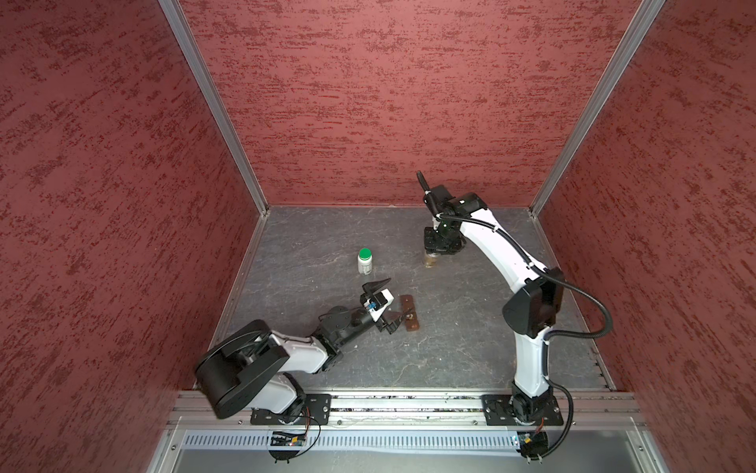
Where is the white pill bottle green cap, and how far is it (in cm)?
(365, 257), 95.7 cm
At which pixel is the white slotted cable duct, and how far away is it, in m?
(232, 440), 0.723 m
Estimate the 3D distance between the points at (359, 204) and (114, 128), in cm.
82.2
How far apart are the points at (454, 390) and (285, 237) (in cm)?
80.6
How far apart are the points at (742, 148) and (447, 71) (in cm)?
65.6
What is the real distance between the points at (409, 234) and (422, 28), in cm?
67.5
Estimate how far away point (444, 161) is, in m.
1.08
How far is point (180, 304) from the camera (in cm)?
78.5
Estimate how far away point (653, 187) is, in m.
0.72
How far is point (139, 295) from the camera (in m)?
0.65
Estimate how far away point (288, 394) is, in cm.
62.5
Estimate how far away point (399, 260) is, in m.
1.07
